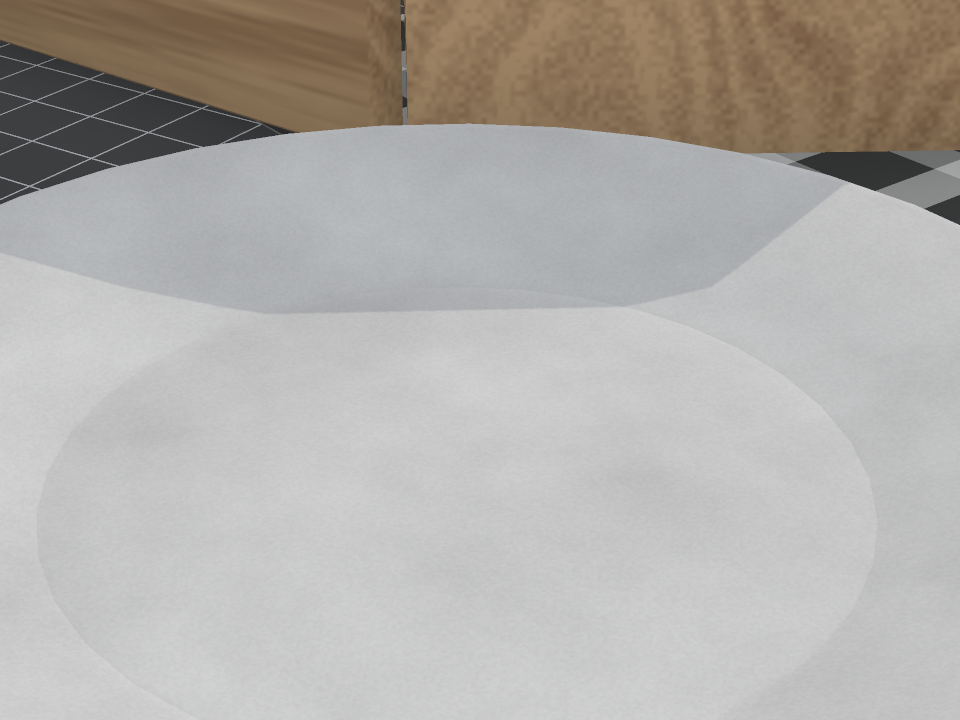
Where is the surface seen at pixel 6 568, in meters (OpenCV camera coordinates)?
(-0.079, 0.035, 0.270)

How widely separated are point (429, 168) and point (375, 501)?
124mm

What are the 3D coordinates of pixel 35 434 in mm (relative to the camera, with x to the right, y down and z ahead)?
(-85, 14, 306)

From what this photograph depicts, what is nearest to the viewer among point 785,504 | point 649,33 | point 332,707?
point 332,707

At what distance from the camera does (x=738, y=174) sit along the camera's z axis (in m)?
0.381

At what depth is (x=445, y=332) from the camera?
0.345m

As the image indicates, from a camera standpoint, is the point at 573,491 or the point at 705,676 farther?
the point at 573,491

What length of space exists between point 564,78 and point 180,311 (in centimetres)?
13.6

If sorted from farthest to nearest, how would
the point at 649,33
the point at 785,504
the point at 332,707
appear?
the point at 649,33 → the point at 785,504 → the point at 332,707

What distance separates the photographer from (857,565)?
0.274 m

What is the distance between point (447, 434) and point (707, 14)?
168 millimetres

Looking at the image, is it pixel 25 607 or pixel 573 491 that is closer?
pixel 25 607

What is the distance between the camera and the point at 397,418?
1.033ft

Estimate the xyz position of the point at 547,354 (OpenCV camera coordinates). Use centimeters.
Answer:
(1.4, -0.1, 33.7)

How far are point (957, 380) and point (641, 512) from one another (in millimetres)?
73

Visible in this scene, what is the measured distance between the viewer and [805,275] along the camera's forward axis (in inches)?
13.87

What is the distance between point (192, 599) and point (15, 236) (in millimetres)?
121

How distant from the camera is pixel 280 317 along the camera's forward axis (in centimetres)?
35.1

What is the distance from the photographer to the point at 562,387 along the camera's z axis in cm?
32.6

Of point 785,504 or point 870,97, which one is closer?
point 785,504

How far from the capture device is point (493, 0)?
0.418 m

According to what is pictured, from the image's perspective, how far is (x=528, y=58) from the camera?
0.427m

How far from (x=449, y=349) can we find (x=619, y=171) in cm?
7.6
